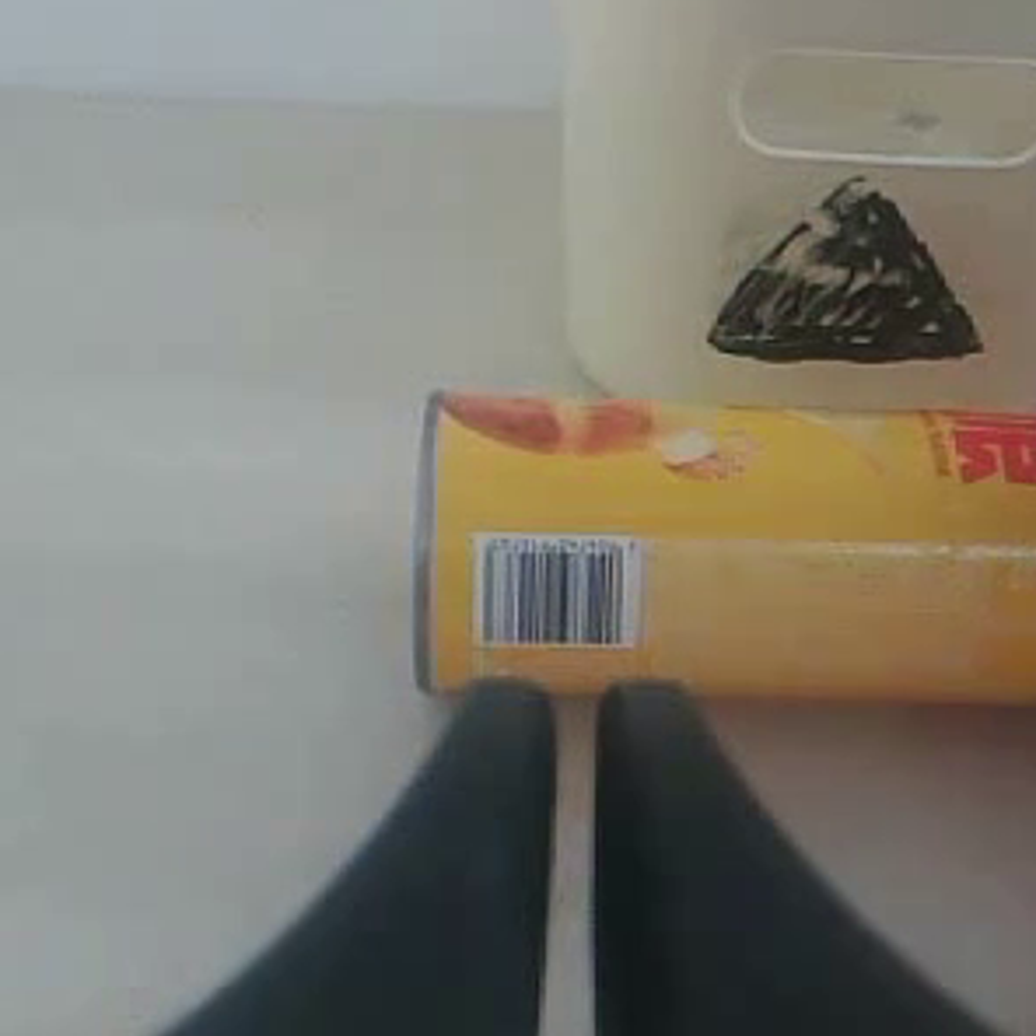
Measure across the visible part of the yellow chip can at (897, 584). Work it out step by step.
Real size ≈ 5.7 cm
Edges: (895, 698), (902, 415)
Size in the image = sqrt((902 - 895)^2 + (698 - 415)^2) = 283 px
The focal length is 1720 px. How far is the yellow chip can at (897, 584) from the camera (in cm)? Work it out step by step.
Depth = focal length * real size / size in the image = 1720 * 5.7 / 283 = 34.6 cm
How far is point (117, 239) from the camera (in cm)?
57.0
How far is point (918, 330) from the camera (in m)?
0.46
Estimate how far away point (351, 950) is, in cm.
7.9
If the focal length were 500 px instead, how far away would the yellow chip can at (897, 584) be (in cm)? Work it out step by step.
Depth = focal length * real size / size in the image = 500 * 5.7 / 283 = 10.1 cm
